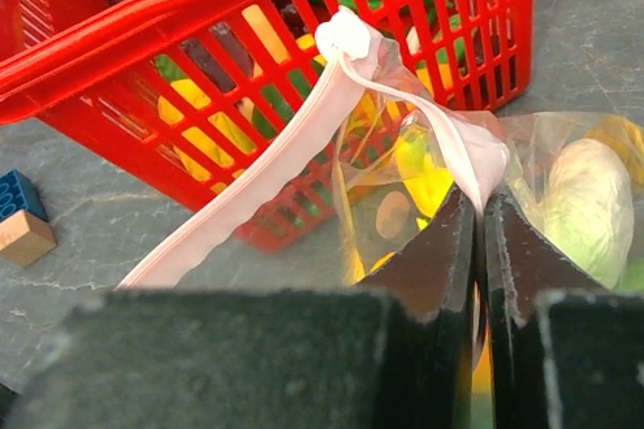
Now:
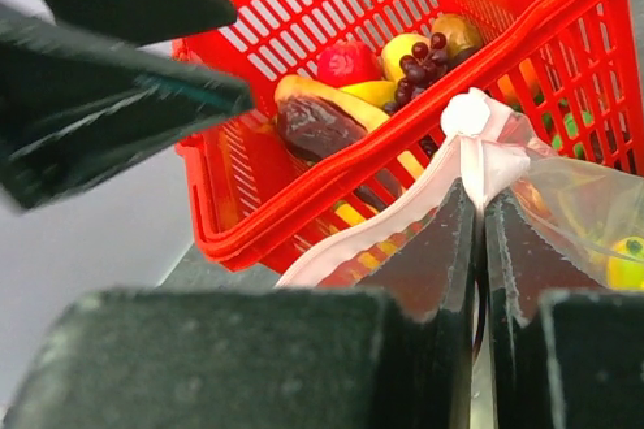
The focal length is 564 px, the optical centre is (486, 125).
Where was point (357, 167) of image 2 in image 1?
[184, 10]
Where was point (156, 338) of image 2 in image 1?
on the gripper
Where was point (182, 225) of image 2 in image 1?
out of view
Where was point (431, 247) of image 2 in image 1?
on the gripper
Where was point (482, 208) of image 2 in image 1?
on the gripper
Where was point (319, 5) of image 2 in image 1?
out of view
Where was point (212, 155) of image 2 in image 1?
out of view
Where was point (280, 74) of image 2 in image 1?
out of view
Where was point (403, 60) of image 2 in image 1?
out of view
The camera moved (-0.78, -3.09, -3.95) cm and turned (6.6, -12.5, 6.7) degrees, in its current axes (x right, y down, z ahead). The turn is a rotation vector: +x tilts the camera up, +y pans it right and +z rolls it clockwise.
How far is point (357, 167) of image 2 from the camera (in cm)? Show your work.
Same point in image 1: (184, 10)
Lens distortion: small
With the camera's turn undone = (184, 10) rotated by (-6.6, 12.5, -6.7) degrees = (324, 109)
Disparity in y = 109 - 167 = -58 px
Pixels from centre = 109 - 125 = -16 px
Depth = (focal length × move down - pixels from centre × move ahead) / disparity = (564 × (-3.09) - (-16) × (-3.95)) / (-58) = (-1742.76 - 63.2) / (-58) = -1805.96 / (-58) = 31.1 cm
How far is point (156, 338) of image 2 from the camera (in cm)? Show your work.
Same point in image 1: it moves with the camera, so can't triangulate
Depth ≈ 3.2 cm
